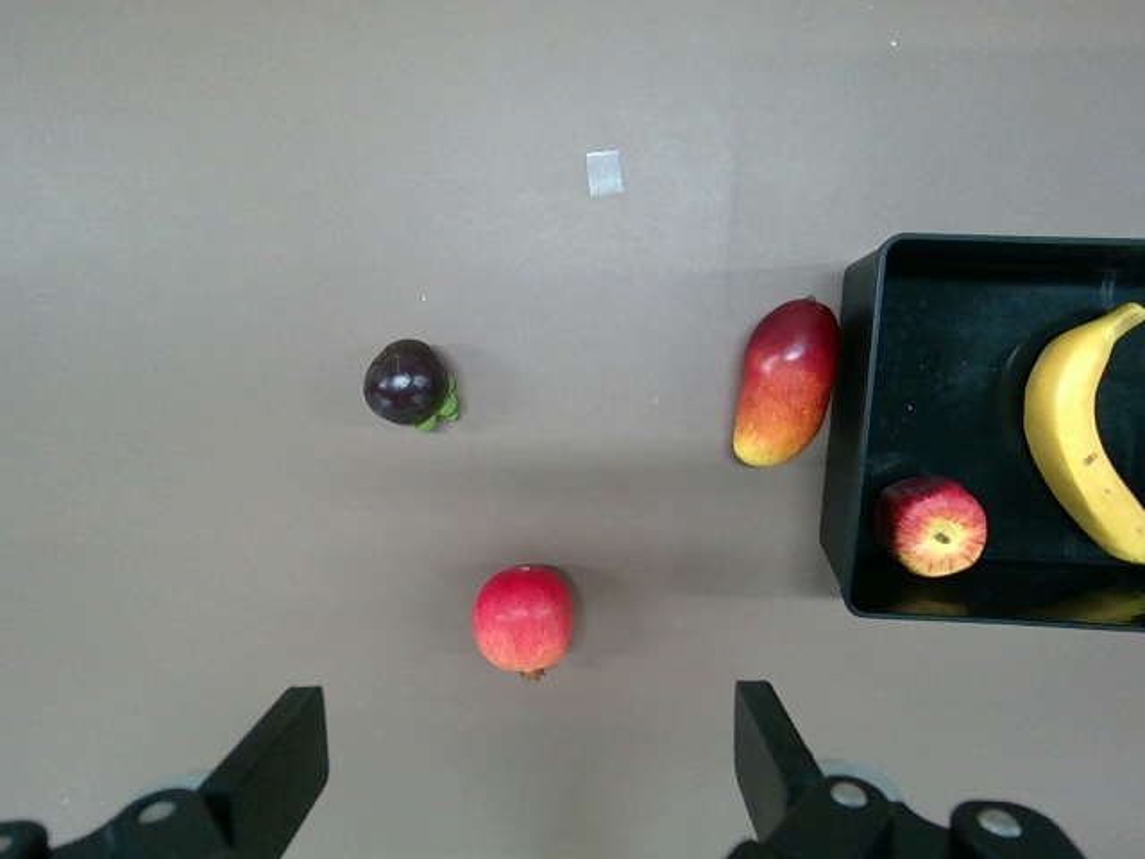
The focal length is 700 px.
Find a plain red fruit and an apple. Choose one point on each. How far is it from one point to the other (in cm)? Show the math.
Plain red fruit: at (523, 609), depth ≈ 49.8 cm
Apple: at (927, 518), depth ≈ 46.7 cm
Offset across the image ≈ 28.4 cm
Depth offset = 49.8 - 46.7 = 3.1 cm
Straight-line distance = √(offset across the image² + depth offset²) = √(28.4² + 3.1²) = 28.6 cm
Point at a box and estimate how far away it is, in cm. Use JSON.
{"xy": [949, 317], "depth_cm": 50.1}
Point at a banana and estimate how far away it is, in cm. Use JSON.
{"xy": [1060, 419], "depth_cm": 47.3}
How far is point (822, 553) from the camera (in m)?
0.541
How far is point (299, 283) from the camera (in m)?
0.529
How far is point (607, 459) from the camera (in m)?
0.537
